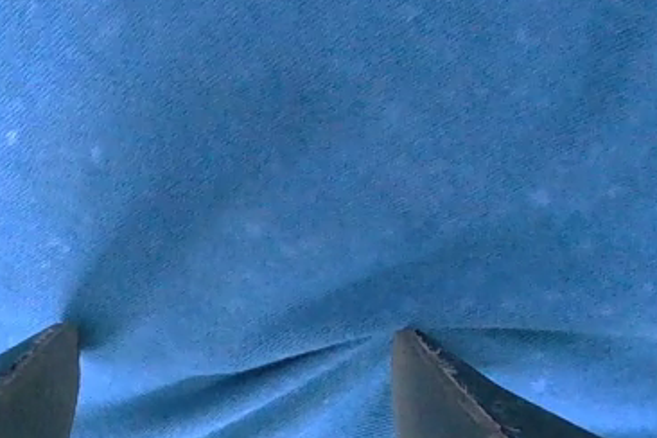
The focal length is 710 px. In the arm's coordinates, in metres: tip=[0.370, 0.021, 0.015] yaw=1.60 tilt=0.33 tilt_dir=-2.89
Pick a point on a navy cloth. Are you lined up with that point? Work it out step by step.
Navy cloth: pixel (248, 103)
Where the gripper would land: (232, 336)
Error right in the image: about 0.004 m
Error up in the image: about 0.053 m
Image right, in the arm's axes = (cos(yaw), sin(yaw)) = (cos(1.60), sin(1.60)) = (-0.029, 1.000)
Image up, in the arm's axes = (-sin(yaw), cos(yaw)) = (-1.000, -0.029)
Move = error right * image right + error up * image up = 0.004 * (-0.029, 1.000) + 0.053 * (-1.000, -0.029) = (-0.053, 0.002) m
Goal = tip + move = (0.370, 0.021) + (-0.053, 0.002) = (0.317, 0.023) m
Length of the move = sqrt((-0.053)^2 + 0.002^2) = 0.053 m
Lined up (within 0.02 m)? 0.053 >= 0.02, so no
